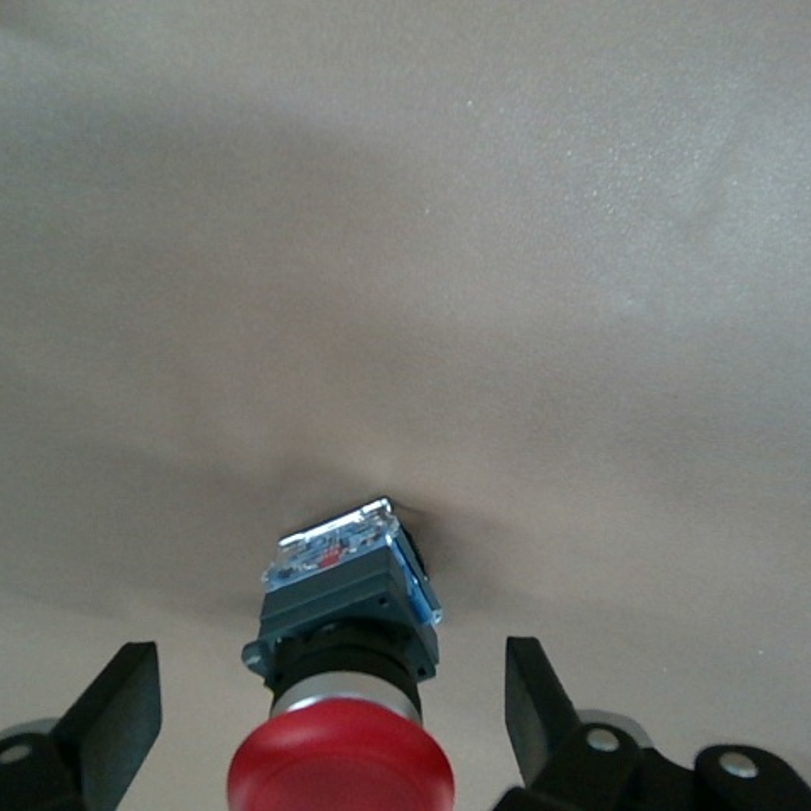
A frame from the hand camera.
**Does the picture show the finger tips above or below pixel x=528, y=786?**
Above

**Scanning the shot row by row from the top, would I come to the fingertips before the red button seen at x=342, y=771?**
Yep

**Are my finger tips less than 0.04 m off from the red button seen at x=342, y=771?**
Nope

